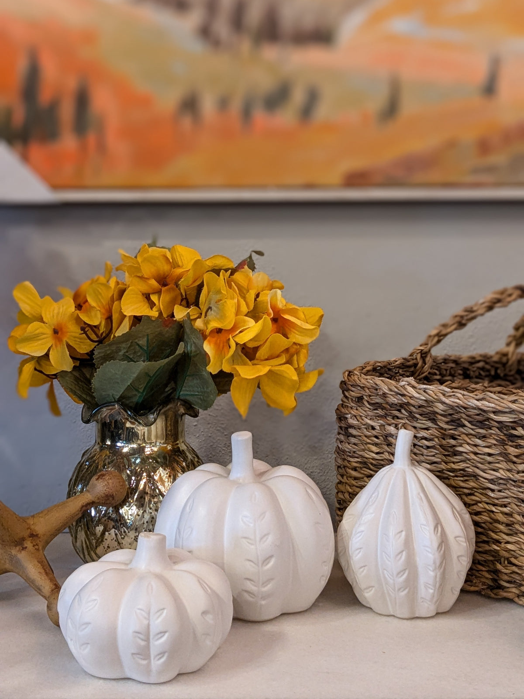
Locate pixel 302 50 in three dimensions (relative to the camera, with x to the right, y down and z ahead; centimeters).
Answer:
(6, -41, 95)

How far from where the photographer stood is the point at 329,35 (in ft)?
3.10

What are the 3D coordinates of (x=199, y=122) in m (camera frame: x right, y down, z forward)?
(-0.09, -0.32, 0.95)

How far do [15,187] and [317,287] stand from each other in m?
0.45

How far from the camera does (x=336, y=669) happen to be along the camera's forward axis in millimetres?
593

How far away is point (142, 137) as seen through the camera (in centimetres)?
95

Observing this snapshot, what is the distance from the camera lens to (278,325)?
2.48 feet

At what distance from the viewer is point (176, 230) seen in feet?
3.25

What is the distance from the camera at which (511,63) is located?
38.0 inches

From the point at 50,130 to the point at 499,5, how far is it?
0.65 m

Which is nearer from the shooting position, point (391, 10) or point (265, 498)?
point (265, 498)

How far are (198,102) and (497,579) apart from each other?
0.71m

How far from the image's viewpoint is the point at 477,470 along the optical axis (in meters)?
0.70

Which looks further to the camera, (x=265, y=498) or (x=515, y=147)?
(x=515, y=147)

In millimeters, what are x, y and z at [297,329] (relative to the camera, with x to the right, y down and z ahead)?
(39, -22, 752)

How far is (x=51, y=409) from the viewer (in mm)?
912

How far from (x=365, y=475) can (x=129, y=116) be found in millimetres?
578

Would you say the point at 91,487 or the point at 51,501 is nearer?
the point at 91,487

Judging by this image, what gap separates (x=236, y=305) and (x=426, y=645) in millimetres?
375

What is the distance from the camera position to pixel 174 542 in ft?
2.18

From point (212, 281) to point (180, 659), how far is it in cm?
36
